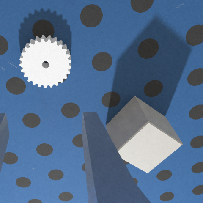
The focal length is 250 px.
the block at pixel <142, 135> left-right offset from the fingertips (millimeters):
right by 73
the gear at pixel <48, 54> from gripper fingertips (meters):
0.084
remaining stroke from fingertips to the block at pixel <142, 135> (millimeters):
55
